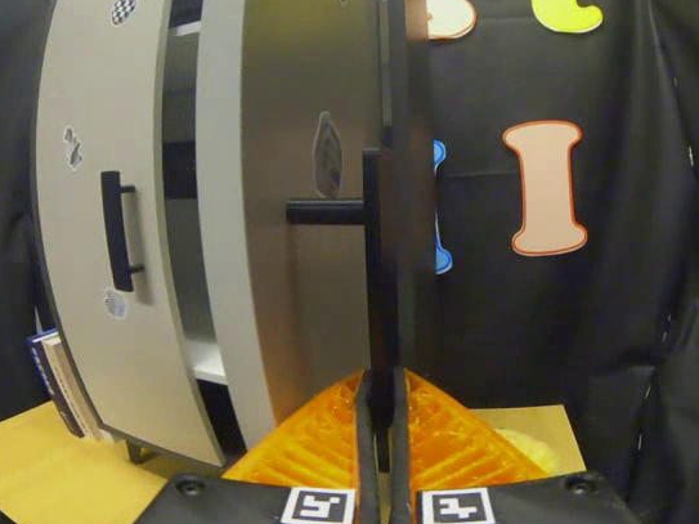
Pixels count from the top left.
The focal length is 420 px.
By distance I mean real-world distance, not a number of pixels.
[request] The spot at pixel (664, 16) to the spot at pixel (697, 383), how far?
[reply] Straight line: 88.6 centimetres.
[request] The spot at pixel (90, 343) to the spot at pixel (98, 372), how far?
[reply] Straight line: 2.3 centimetres.
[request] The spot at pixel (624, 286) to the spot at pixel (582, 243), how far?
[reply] Straight line: 15.1 centimetres.
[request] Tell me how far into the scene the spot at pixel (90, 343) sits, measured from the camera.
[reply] Looks like 19.8 centimetres.
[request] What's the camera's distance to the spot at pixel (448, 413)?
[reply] Looks like 11.2 centimetres.
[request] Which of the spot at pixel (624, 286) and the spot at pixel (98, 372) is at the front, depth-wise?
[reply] The spot at pixel (98, 372) is the nearer one.
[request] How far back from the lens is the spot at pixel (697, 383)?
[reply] I'd say 58.4 centimetres.
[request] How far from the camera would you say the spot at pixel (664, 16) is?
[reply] Depth: 52.7 centimetres.
